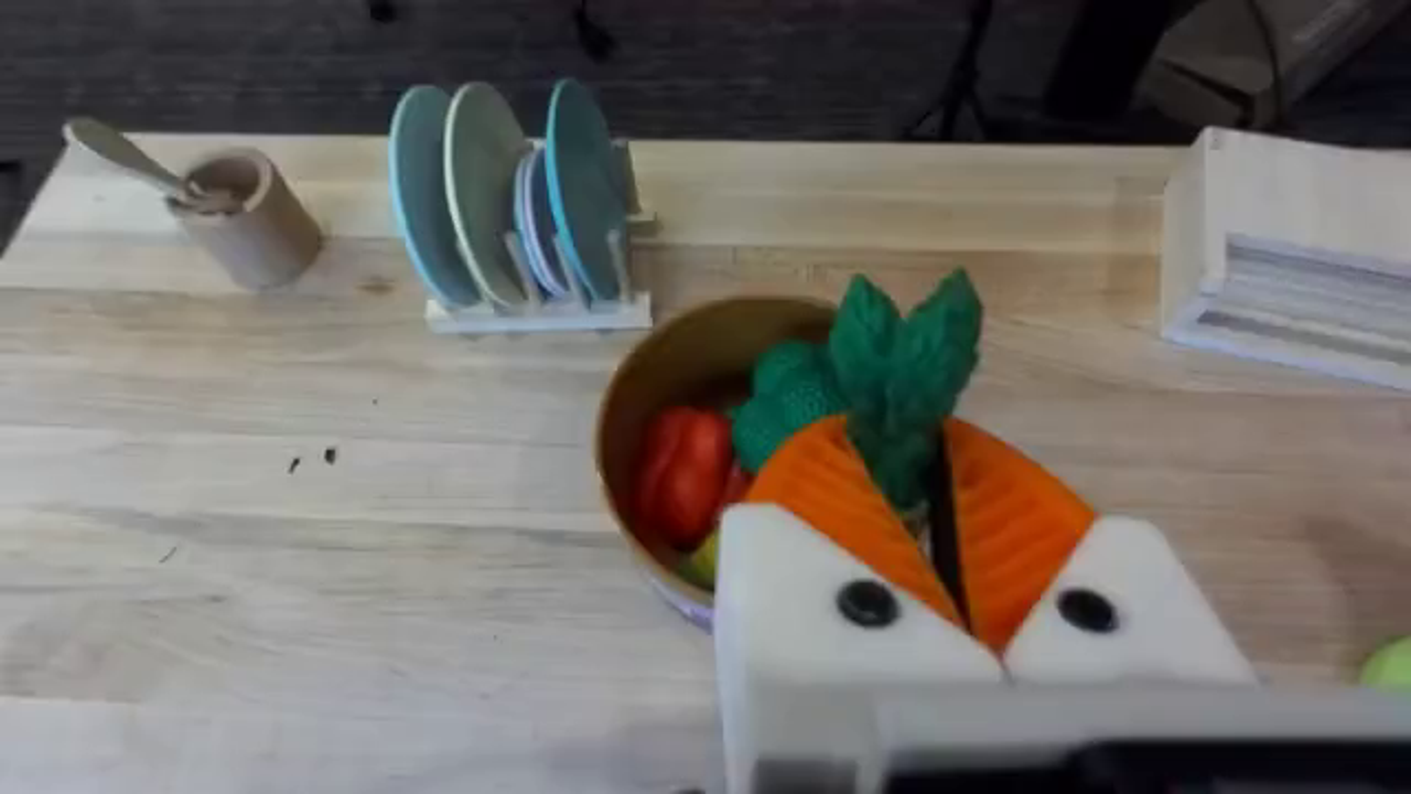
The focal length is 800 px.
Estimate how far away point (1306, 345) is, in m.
0.426
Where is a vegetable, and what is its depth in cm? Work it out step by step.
Pixel: (688, 455)
Edges: (669, 543), (696, 409)
Size in pixels = √((696 - 669)² + (543 - 409)²) = 137 px
Physical size ≈ 6.1 cm
Distance = focal length × physical size / size in pixels = 800 × 6.1 / 137 = 35.6 cm
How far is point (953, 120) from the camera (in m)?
1.577
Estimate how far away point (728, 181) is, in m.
0.515
